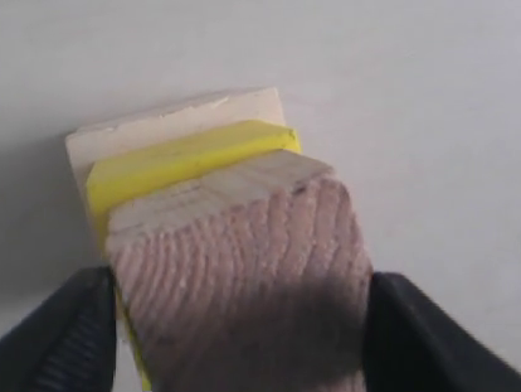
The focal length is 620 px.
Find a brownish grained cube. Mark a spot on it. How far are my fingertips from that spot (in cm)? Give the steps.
Where the fingertips would meet: pixel (249, 316), depth ≈ 12.0 cm
Brownish grained cube: pixel (240, 264), depth ≈ 11.9 cm
Ahead = object depth − fingertip depth = 11.9 − 12.0 = -0.1 cm
Right of the fingertips ≈ -0.2 cm
Down from the fingertips ≈ -1.0 cm
Total distance = √(ahead² + right² + down²) = √((-0.1)² + (-0.2)² + (-1.0)²) = 1.0 cm
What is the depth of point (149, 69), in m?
0.30
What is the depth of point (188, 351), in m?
0.12
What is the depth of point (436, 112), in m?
0.32
